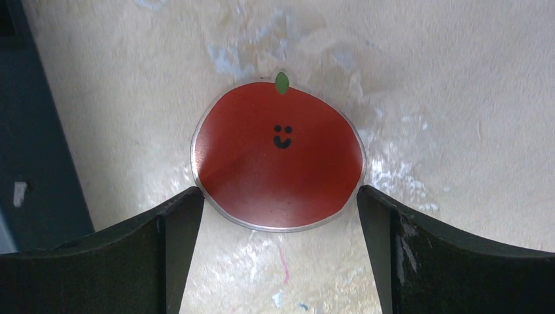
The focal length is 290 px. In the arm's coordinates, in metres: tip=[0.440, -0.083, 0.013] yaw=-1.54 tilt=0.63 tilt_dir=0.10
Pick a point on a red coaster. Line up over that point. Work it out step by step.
Red coaster: at (278, 157)
Going straight down, the gripper lands at: (279, 190)
Offset right in the image: about 0.000 m
Offset up in the image: about 0.020 m
Image right, in the arm's axes = (cos(yaw), sin(yaw)) = (cos(-1.54), sin(-1.54)) = (0.031, -1.000)
Image up, in the arm's axes = (-sin(yaw), cos(yaw)) = (1.000, 0.031)
Move = offset right * image right + offset up * image up = 0.000 * (0.031, -1.000) + 0.020 * (1.000, 0.031) = (0.020, 0.001) m
New position = tip + move = (0.440, -0.083) + (0.020, 0.001) = (0.460, -0.082) m
Distance to move = sqrt(0.020^2 + 0.001^2) = 0.02002 m
Already lined up (within 0.02 m)? 0.02002 >= 0.02, so no
